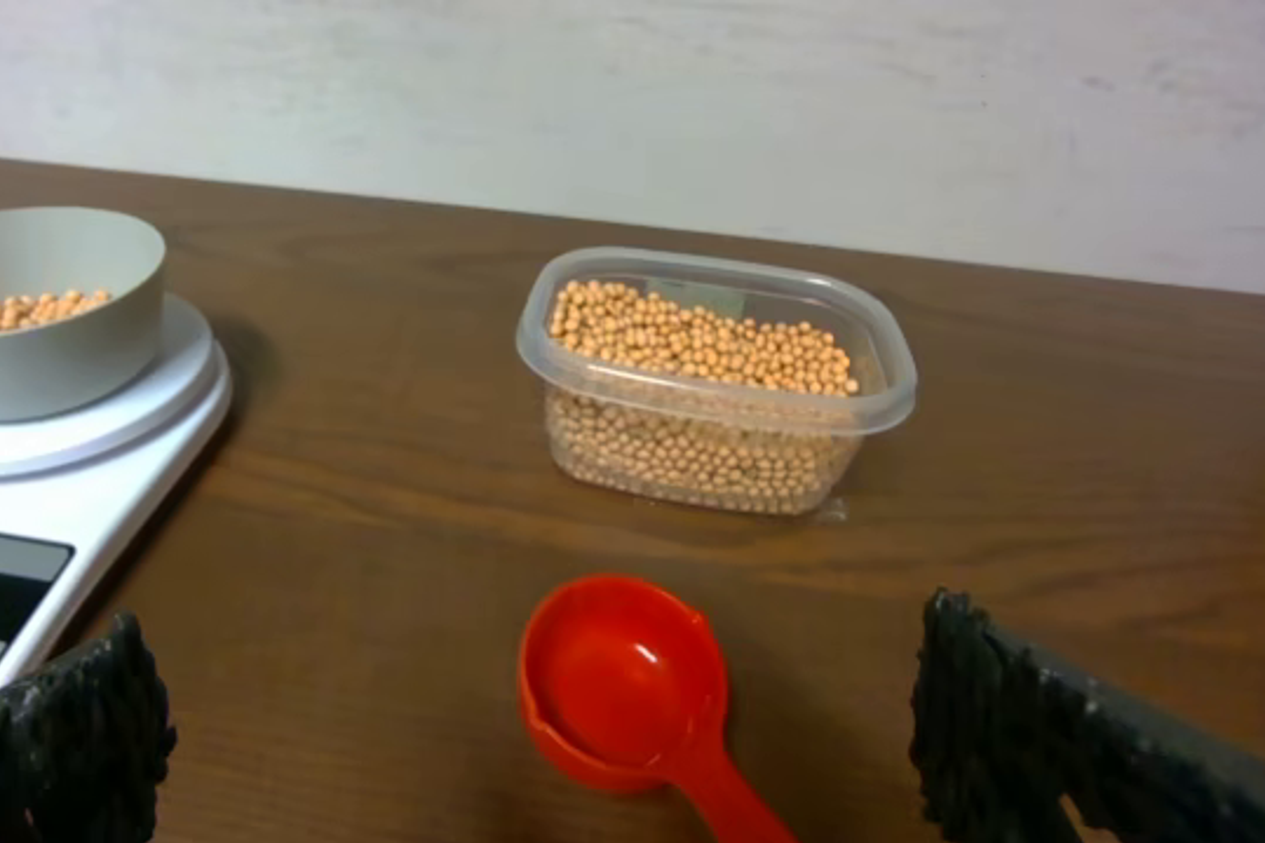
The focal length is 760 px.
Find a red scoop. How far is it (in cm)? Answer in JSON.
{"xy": [620, 658], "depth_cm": 26.1}
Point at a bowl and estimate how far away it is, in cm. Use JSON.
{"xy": [5, 376], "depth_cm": 27.7}
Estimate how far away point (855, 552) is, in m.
0.318
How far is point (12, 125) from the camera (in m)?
0.614
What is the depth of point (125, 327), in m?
0.303
